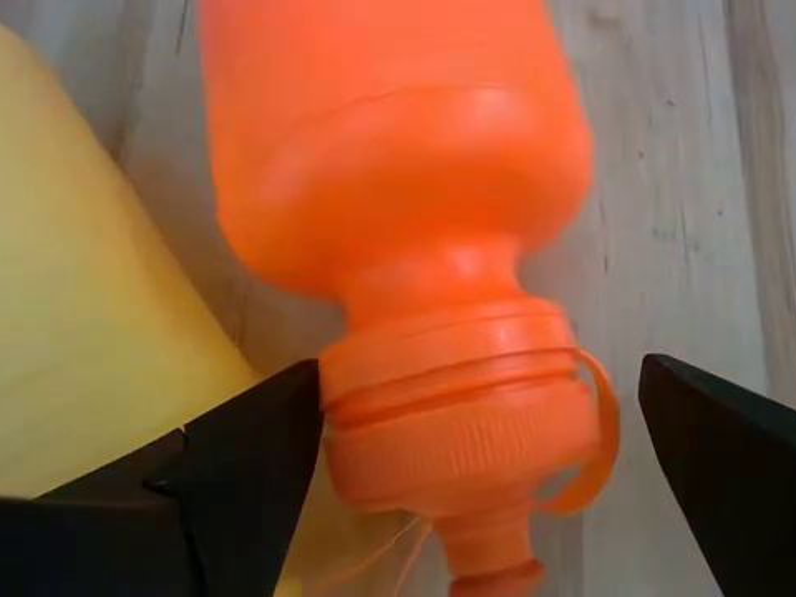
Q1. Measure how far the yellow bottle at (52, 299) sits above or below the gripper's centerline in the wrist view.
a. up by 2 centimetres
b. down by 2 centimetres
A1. a

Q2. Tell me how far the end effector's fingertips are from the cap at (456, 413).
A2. 3 centimetres.

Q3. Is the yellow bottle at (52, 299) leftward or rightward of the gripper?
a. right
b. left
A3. b

